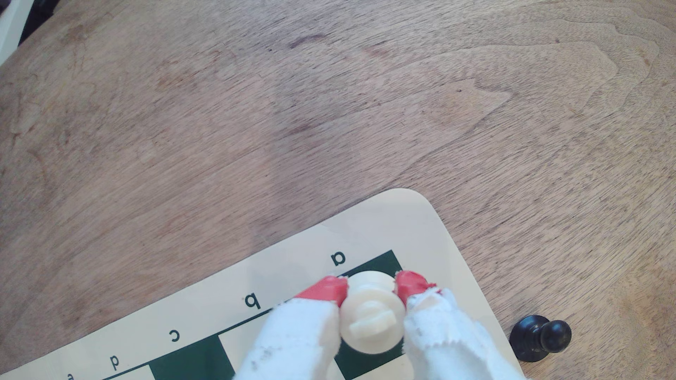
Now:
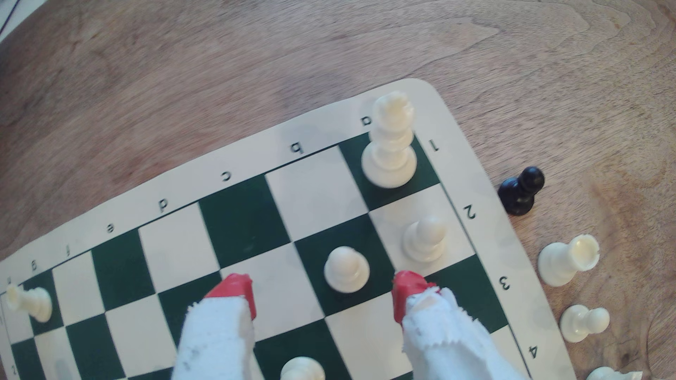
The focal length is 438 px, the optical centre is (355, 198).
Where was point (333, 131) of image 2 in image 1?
[297, 275]
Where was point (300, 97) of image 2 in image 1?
[253, 226]
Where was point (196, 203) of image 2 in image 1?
[152, 362]
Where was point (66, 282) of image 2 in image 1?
out of view
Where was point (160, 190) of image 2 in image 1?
[112, 342]
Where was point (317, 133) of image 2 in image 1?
[276, 280]
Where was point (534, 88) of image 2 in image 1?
[558, 177]
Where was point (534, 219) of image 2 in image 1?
[552, 361]
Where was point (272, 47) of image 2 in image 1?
[213, 151]
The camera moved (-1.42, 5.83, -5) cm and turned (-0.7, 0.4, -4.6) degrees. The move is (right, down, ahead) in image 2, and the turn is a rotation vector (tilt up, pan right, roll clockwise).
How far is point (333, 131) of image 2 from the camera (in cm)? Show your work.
Same point in image 1: (297, 275)
Lens distortion: small
Corrected for the turn = (297, 275) rotated by (0.7, -0.4, 4.6) degrees = (288, 265)
Disparity in y = 265 - 131 = 134 px
Pixels from centre = 265 - 198 = 67 px
Depth = (focal length * move down - pixels from centre * move ahead) / disparity = (438 * 5.83 - 67 * (-5)) / 134 = (2553.54 - (-335)) / 134 = 2888.54 / 134 = 21.6 cm
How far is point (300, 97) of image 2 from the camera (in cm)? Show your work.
Same point in image 1: (253, 226)
Lens distortion: small
Corrected for the turn = (253, 226) rotated by (0.7, -0.4, 4.6) degrees = (248, 212)
Disparity in y = 212 - 97 = 115 px
Pixels from centre = 212 - 198 = 14 px
Depth = (focal length * move down - pixels from centre * move ahead) / disparity = (438 * 5.83 - 14 * (-5)) / 115 = (2553.54 - (-70)) / 115 = 2623.54 / 115 = 22.8 cm
